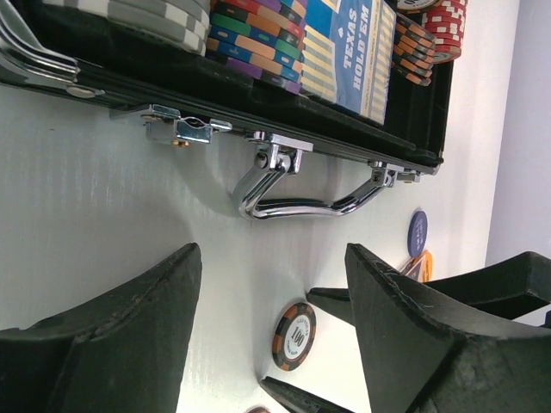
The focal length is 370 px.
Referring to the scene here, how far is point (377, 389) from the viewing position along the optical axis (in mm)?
105

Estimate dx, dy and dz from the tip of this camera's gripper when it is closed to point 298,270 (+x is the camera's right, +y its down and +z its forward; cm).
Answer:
(1.5, 1.9, 6.7)

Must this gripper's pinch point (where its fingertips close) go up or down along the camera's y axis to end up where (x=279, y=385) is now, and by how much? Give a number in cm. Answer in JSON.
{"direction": "down", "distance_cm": 7.2}

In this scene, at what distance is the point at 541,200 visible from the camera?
0.716 meters

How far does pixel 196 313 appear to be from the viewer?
6.26 inches

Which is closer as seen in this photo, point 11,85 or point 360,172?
point 11,85

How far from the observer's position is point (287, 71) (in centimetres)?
11.6

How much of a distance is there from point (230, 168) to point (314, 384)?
0.166 metres

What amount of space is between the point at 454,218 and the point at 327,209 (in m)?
0.350

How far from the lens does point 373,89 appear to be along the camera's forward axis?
0.202 m

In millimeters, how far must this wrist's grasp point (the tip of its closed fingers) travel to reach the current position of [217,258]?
29

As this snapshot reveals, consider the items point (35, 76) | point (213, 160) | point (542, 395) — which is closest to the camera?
point (542, 395)

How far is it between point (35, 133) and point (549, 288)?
181 millimetres

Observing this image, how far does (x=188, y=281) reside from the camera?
0.131 meters

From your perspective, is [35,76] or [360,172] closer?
[35,76]

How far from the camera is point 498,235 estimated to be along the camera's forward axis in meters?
0.762

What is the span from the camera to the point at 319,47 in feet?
0.517

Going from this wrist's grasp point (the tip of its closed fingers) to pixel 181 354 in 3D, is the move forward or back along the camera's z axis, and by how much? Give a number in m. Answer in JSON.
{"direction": "back", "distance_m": 0.028}

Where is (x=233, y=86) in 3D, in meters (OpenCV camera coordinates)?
(-0.012, -0.034, 0.104)

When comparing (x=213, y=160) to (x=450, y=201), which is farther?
(x=450, y=201)

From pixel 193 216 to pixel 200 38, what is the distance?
7.8 cm

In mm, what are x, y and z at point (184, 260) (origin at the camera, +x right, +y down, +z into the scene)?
(-31, 18, 126)

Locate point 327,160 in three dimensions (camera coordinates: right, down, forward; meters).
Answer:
(0.032, -0.028, 0.227)

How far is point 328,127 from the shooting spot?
0.152 m

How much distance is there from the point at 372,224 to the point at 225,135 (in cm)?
16.9

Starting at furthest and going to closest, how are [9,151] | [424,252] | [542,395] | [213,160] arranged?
1. [424,252]
2. [213,160]
3. [9,151]
4. [542,395]

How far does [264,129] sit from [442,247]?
0.408 metres
